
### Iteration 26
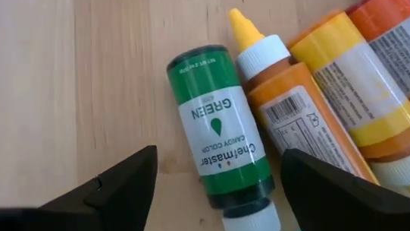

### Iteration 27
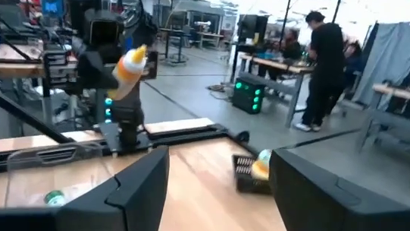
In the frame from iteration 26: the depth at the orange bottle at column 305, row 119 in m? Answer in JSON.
{"value_m": 0.105}
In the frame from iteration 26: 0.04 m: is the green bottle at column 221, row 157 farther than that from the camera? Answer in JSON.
{"value": true}
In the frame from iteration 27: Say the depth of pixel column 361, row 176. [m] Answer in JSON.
{"value_m": 2.465}
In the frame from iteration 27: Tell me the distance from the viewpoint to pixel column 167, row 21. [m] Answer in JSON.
{"value_m": 5.624}
